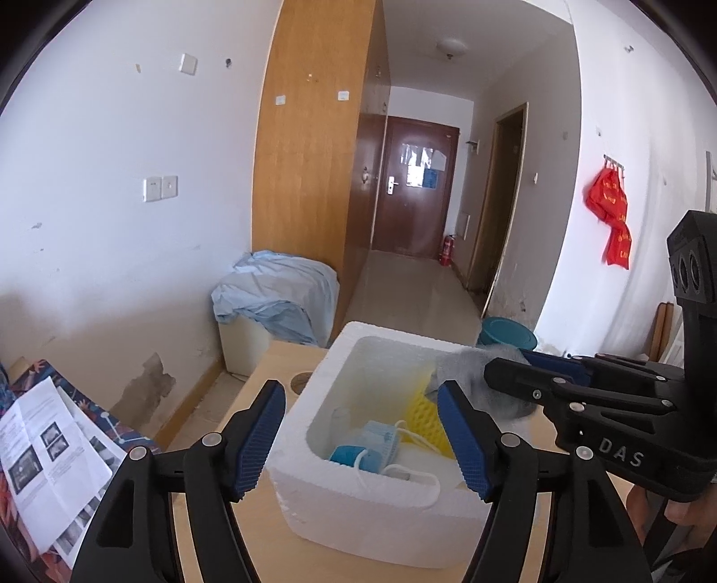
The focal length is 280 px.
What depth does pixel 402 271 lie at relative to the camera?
11.042 feet

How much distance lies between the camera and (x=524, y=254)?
5.713ft

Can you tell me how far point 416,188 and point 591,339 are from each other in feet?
9.915

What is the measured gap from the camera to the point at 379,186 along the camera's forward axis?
3651 mm

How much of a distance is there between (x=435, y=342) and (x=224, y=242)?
4.403ft

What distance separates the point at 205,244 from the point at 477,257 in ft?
8.664

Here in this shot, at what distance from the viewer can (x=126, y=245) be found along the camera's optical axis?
651mm

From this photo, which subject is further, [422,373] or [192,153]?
[192,153]

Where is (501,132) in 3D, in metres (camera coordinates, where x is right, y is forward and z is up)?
(1.450, 2.108, 1.840)

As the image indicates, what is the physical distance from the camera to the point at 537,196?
1.534 meters

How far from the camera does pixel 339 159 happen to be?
4.388 feet

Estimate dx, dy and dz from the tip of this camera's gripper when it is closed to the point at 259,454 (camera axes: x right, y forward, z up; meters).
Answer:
(-0.035, -0.047, -0.015)

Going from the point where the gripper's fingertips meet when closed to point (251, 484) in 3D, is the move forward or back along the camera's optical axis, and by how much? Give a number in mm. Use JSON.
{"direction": "back", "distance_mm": 58}

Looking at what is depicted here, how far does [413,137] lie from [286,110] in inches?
106.65

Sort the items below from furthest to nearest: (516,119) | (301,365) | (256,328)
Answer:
(516,119), (256,328), (301,365)

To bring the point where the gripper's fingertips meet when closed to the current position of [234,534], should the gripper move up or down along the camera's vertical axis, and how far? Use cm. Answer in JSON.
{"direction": "down", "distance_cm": 1.8}

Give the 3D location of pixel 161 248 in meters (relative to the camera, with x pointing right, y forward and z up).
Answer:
(-0.758, 0.834, 0.245)

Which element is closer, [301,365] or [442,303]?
[301,365]

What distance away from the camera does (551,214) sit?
1.370 metres

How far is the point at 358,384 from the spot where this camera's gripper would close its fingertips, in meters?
0.138

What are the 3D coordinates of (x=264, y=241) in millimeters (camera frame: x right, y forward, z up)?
(-593, 1597, 437)

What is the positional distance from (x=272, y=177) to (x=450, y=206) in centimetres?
298.6

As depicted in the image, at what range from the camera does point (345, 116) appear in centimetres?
121.6

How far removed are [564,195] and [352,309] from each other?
72.23 inches

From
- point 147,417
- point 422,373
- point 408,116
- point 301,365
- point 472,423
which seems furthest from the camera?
point 408,116

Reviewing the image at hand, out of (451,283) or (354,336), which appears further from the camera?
(451,283)

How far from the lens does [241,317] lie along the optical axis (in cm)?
122.7
